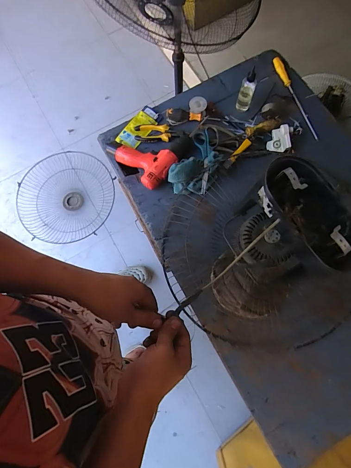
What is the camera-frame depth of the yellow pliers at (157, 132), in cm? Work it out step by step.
Edges: (132, 133), (183, 133)
Actual size parallel to the image plane ≈ 15.4 cm
Apparent size = 183 − 132 = 51 px
Focal length ≈ 260 px
Depth = focal length × actual size ÷ apparent size = 260 × 15.4 ÷ 51 = 78.5 cm
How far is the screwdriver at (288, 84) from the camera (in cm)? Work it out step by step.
Edges: (274, 57), (316, 140)
Actual size parallel to the image plane ≈ 27.9 cm
Apparent size = √((316 − 274)² + (140 − 57)²) = 93 px
Depth = focal length × actual size ÷ apparent size = 260 × 27.9 ÷ 93 = 78.0 cm
